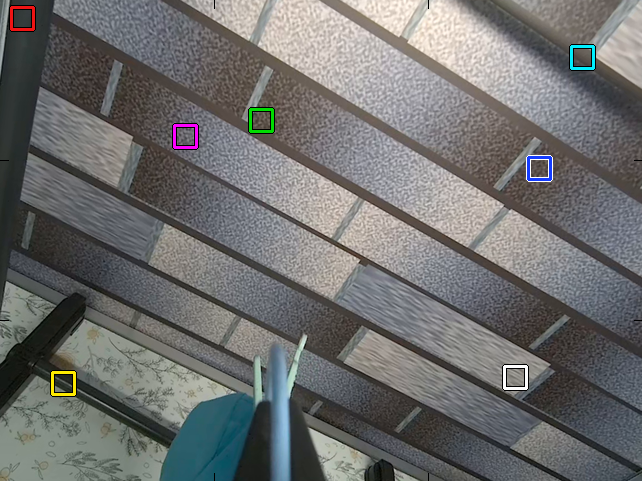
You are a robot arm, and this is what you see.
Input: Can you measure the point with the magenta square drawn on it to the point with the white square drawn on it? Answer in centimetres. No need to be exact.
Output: ~63 cm
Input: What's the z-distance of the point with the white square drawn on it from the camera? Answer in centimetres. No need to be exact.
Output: ~68 cm
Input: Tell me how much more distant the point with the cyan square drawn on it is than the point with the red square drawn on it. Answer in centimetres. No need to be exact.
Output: ~26 cm
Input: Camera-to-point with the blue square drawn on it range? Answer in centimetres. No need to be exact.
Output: ~51 cm
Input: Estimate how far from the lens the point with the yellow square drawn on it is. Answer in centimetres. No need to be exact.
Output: ~46 cm
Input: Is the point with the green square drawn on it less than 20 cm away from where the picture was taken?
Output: Nope
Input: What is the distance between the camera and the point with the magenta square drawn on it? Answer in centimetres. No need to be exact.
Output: ~47 cm
